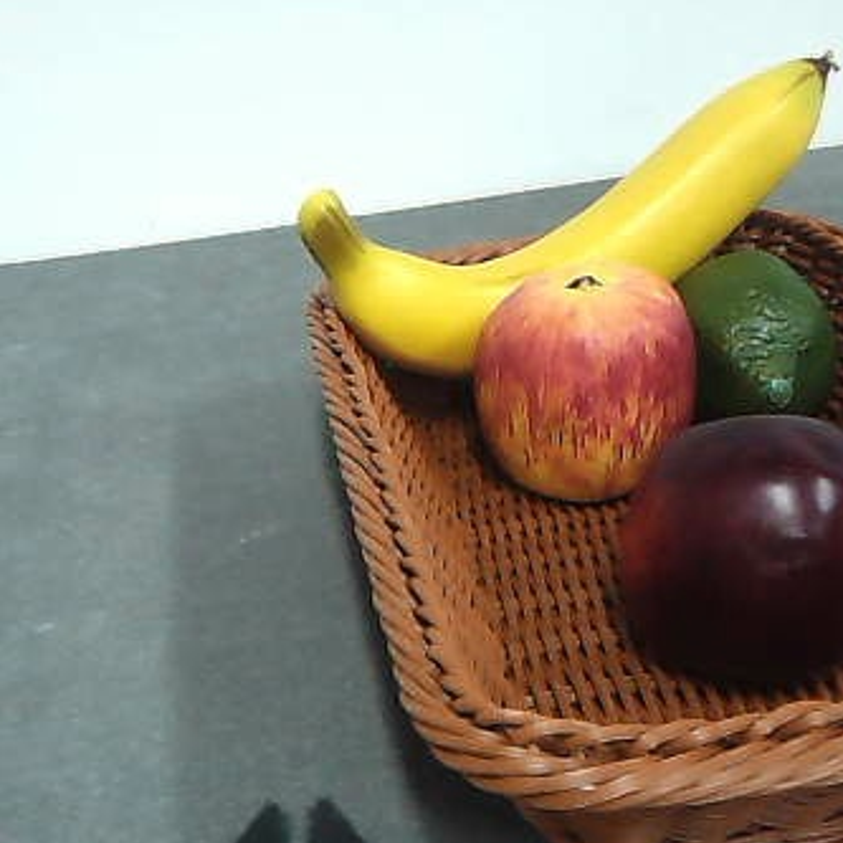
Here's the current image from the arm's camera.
[request] If you use the banana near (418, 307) as a reference, is the red-and-yellow apple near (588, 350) on the left or the right in the photo?
[reply] Right.
[request] Does the red-and-yellow apple come in narrower than 0.1 m? True or false?
[reply] True.
